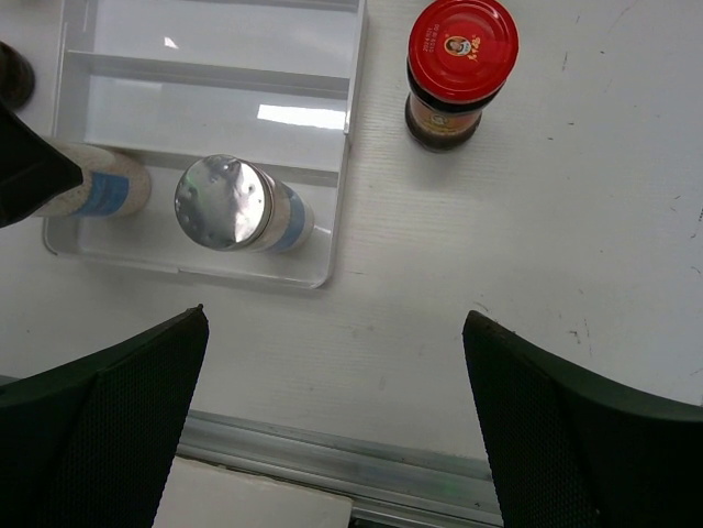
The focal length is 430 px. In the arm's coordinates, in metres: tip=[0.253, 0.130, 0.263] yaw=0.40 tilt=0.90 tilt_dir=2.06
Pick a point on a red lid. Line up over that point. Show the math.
Red lid: at (462, 54)
Going straight down, the gripper lands at: (377, 289)
Offset right in the image ≈ 0.060 m
Offset up in the image ≈ 0.149 m
Image right, in the arm's axes = (cos(yaw), sin(yaw)) = (cos(0.40), sin(0.40)) = (0.921, 0.389)
Image up, in the arm's axes = (-sin(yaw), cos(yaw)) = (-0.389, 0.921)
Move = offset right × image right + offset up × image up = 0.060 × (0.921, 0.389) + 0.149 × (-0.389, 0.921) = (-0.003, 0.161) m
Goal = tip + move = (0.253, 0.130) + (-0.003, 0.161) = (0.250, 0.291) m
Distance to move = √((-0.003)² + 0.161²) = 0.161 m
Lined up before the move (within 0.02 m)? 0.161 ≥ 0.02, so no
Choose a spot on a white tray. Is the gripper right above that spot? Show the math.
White tray: at (171, 83)
Going straight down, the gripper lands at: (377, 289)
Offset right in the image ≈ -0.198 m
Offset up in the image ≈ 0.197 m
Image right, in the arm's axes = (cos(yaw), sin(yaw)) = (cos(0.40), sin(0.40)) = (0.921, 0.389)
Image up, in the arm's axes = (-sin(yaw), cos(yaw)) = (-0.389, 0.921)
Move = offset right × image right + offset up × image up = -0.198 × (0.921, 0.389) + 0.197 × (-0.389, 0.921) = (-0.259, 0.104) m
Goal = tip + move = (0.253, 0.130) + (-0.259, 0.104) = (-0.006, 0.234) m
Distance to move = √((-0.259)² + 0.104²) = 0.279 m
Lined up (within 0.02 m)? 0.279 ≥ 0.02, so no
